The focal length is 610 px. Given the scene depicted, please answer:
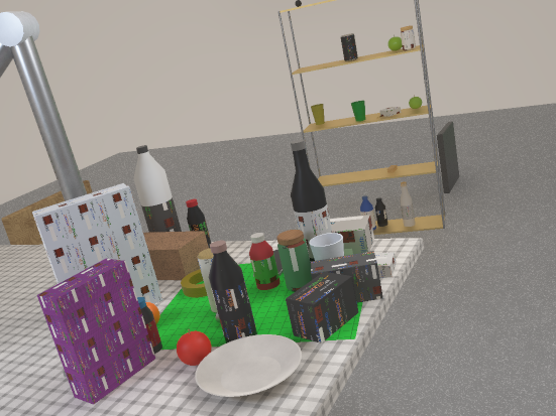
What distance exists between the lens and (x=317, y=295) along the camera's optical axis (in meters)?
1.097

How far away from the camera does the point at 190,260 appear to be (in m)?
1.518

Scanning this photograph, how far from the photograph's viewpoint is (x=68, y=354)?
1.036 metres

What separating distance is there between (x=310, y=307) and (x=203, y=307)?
1.124ft

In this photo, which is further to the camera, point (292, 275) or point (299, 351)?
point (292, 275)

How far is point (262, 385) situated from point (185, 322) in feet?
1.100

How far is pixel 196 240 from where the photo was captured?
1543 mm

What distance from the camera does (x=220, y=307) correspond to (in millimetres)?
1126

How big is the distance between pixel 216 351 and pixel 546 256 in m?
1.909

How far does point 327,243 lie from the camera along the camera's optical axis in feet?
4.369

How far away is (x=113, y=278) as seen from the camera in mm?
1079

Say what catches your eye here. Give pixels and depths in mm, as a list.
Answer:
- box [98,237]: 1320 mm
- bottle [308,197]: 1323 mm
- jar [294,259]: 1280 mm
- plate [248,365]: 1065 mm

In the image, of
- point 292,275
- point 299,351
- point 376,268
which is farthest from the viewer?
point 292,275

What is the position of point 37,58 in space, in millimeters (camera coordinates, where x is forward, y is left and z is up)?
(1356, 535, 332)

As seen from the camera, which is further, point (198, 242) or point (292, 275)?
point (198, 242)

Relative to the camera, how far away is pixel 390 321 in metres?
2.305

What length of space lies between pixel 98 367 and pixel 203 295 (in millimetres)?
370

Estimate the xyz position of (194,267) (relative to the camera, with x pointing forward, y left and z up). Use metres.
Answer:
(1.531, 0.211, -0.151)
